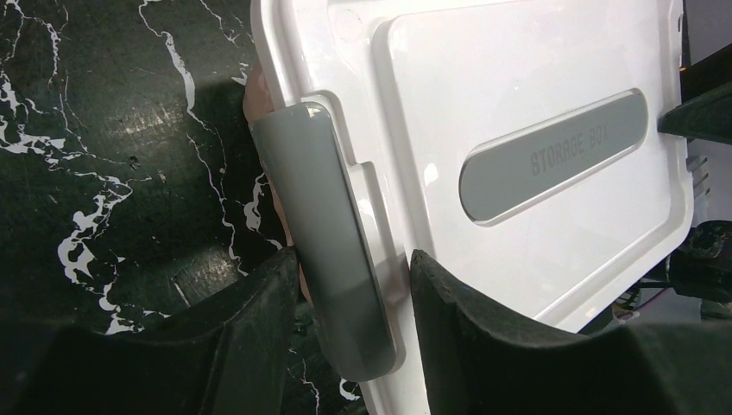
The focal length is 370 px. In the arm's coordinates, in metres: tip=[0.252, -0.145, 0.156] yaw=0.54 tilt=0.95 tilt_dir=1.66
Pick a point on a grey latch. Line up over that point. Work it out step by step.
Grey latch: at (332, 225)
Where the gripper would land: (353, 255)
Offset right in the picture ≈ -0.018 m
Offset up in the picture ≈ 0.014 m
Picture right, in the arm's axes = (cos(yaw), sin(yaw)) = (cos(0.54), sin(0.54)) = (0.858, 0.514)
Picture up, in the arm's axes = (-sin(yaw), cos(yaw)) = (-0.514, 0.858)
Move = offset right × picture right + offset up × picture up = -0.018 × (0.858, 0.514) + 0.014 × (-0.514, 0.858) = (-0.023, 0.003) m
Target = tip + move = (0.252, -0.145) + (-0.023, 0.003) = (0.229, -0.142) m
Distance to move = √((-0.023)² + 0.003²) = 0.023 m
Already lined up (within 0.02 m)? 0.023 ≥ 0.02, so no
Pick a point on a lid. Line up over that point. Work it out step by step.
Lid: at (519, 86)
Where the gripper would land: (353, 255)
Offset right in the picture ≈ 0.081 m
Offset up in the picture ≈ 0.074 m
Picture right, in the arm's axes = (cos(yaw), sin(yaw)) = (cos(0.54), sin(0.54)) = (0.858, 0.514)
Picture up, in the arm's axes = (-sin(yaw), cos(yaw)) = (-0.514, 0.858)
Move = offset right × picture right + offset up × picture up = 0.081 × (0.858, 0.514) + 0.074 × (-0.514, 0.858) = (0.031, 0.105) m
Target = tip + move = (0.252, -0.145) + (0.031, 0.105) = (0.283, -0.040) m
Distance to move = √(0.031² + 0.105²) = 0.109 m
Already lined up (within 0.02 m)? 0.109 ≥ 0.02, so no
